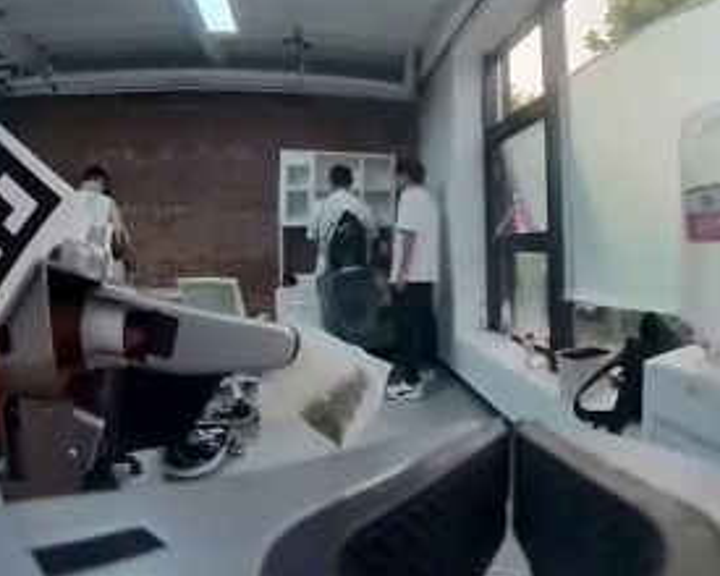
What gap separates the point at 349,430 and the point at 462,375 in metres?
2.74

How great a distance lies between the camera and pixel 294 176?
347.8 centimetres

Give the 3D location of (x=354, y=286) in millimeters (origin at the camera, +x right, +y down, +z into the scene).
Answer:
(-39, -8, 2956)

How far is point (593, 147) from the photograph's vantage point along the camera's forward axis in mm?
1624

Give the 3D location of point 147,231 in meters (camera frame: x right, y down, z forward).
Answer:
(-1.980, -0.461, 3.752)

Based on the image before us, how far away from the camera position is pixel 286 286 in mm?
3536

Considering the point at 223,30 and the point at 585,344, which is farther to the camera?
the point at 223,30

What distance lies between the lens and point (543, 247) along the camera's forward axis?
2.11 m

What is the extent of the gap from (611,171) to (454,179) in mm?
1398

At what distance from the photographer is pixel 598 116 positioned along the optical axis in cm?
154.6

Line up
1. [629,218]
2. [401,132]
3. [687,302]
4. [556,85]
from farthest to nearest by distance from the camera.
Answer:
[401,132] → [556,85] → [629,218] → [687,302]

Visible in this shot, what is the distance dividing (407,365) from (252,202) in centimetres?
201.1

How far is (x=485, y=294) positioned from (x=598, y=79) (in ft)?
5.87

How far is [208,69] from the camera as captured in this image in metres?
3.33

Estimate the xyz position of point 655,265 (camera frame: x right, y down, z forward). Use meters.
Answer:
(1.180, -0.060, 1.295)

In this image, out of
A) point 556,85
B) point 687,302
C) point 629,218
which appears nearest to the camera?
point 687,302

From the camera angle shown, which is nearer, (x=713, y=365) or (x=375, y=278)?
(x=713, y=365)

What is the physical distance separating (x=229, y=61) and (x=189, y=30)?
0.54 m

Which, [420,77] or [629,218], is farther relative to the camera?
[420,77]

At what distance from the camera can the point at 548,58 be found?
1.80 m

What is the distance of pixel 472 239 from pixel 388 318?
37.23 inches

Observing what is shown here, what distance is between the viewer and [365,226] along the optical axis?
295.0cm

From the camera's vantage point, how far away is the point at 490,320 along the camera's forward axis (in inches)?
113.51
